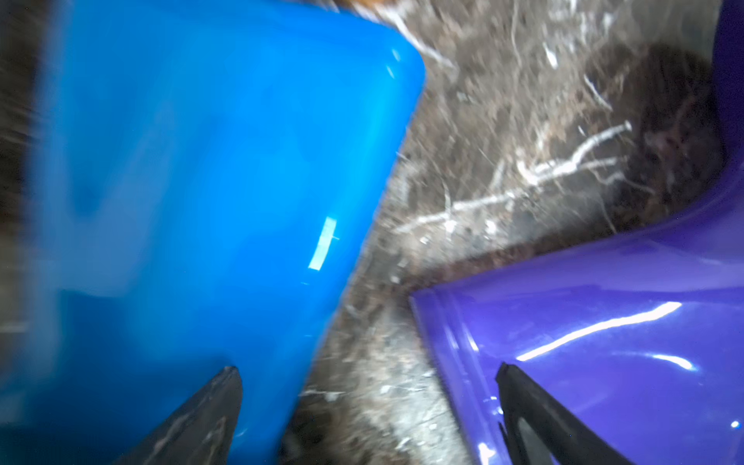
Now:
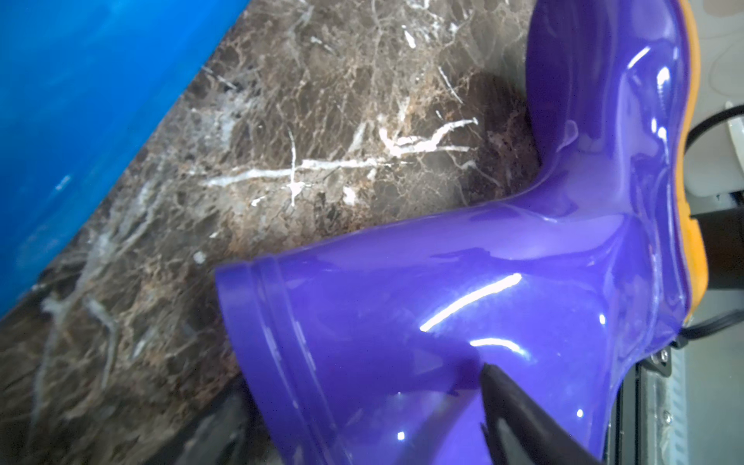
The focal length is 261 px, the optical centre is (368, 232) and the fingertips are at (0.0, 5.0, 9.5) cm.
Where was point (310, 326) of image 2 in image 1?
[476, 336]
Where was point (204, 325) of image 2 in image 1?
[400, 320]
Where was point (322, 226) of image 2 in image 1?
[470, 253]
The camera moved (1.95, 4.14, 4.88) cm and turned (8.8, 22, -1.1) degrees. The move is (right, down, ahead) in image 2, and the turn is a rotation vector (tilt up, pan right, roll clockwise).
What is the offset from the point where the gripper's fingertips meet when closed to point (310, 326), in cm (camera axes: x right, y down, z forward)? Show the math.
Match in image 1: (476, 336)
Lens distortion: small
Without the rotation = (476, 336) rotated by (-8.8, -22, 1.1) degrees = (371, 377)
Shift in x = 371 - 310 = 61 px
Pixels from centre = 371 - 368 = 3 px
Depth = (focal length * move right - pixels from centre * move ahead) / shift = (261 * 1.95 - 3 * 4.88) / 61 = (508.95 - 14.64) / 61 = 494.31 / 61 = 8.1 cm
Right of the camera ≈ -1.8 cm
Down from the camera ≈ 2.7 cm
Offset = (right, down, depth) - fingertips = (-1.8, 2.7, 8.1) - (0.0, 5.0, 9.5) = (-1.8, -2.3, -1.4) cm
If I closed now, would that point be between the fingertips? no
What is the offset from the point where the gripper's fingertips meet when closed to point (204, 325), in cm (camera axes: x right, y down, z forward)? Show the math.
Match in image 1: (400, 320)
Lens distortion: small
Without the rotation = (400, 320) rotated by (-8.8, -22, 1.1) degrees = (294, 371)
Shift in x = 294 - 204 = 90 px
Pixels from centre = 294 - 368 = -74 px
Depth = (focal length * move right - pixels from centre * move ahead) / shift = (261 * 1.95 - (-74) * 4.88) / 90 = (508.95 - (-361.12)) / 90 = 870.07 / 90 = 9.7 cm
Right of the camera ≈ -6.1 cm
Down from the camera ≈ 3.2 cm
Offset = (right, down, depth) - fingertips = (-6.1, 3.2, 9.7) - (0.0, 5.0, 9.5) = (-6.1, -1.8, 0.2) cm
If I closed now, would that point be between the fingertips? no
